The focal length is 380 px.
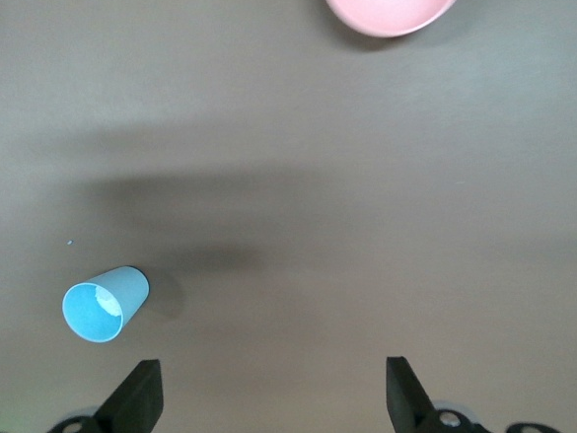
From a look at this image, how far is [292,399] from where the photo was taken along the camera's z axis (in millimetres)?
534

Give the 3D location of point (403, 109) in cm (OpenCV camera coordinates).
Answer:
(12.8, -11.8, 41.8)

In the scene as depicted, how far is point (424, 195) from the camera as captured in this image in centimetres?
43.7

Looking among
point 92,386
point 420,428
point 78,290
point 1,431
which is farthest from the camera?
point 1,431

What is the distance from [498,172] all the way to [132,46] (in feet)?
1.453

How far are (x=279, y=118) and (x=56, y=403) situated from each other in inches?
22.34

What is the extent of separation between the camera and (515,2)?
37.7 centimetres

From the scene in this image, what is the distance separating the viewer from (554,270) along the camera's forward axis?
432 millimetres

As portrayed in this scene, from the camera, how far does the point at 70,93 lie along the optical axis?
477mm

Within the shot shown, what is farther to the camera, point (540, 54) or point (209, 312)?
point (209, 312)

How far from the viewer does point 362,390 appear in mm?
512

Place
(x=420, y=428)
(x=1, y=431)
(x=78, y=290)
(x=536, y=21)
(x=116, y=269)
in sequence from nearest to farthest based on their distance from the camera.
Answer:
(x=420, y=428), (x=536, y=21), (x=78, y=290), (x=116, y=269), (x=1, y=431)

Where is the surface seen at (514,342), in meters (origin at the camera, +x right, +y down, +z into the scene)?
(0.282, 0.158, 0.461)

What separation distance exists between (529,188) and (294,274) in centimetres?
29.1

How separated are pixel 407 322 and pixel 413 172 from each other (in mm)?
191

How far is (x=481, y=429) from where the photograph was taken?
102 millimetres

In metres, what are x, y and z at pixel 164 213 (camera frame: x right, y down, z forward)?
(-0.159, -0.004, 0.495)

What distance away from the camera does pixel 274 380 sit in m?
0.531

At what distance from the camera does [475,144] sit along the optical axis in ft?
1.359

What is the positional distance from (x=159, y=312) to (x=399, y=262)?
333mm

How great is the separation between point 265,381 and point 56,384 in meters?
0.335

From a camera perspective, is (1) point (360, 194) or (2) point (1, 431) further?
(2) point (1, 431)

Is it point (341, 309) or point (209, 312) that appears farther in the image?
point (209, 312)
